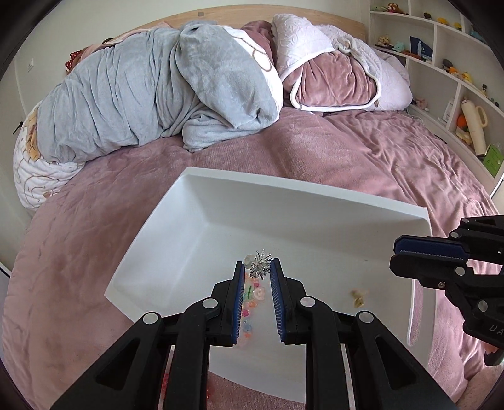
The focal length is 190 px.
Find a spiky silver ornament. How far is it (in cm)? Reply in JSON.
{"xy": [260, 267], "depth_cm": 12.2}
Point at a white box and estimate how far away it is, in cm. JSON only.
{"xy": [315, 195], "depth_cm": 17.7}
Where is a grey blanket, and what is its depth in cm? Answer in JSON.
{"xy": [151, 91], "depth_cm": 42.4}
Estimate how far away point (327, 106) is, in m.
0.562
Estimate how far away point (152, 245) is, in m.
0.195
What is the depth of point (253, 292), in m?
0.222
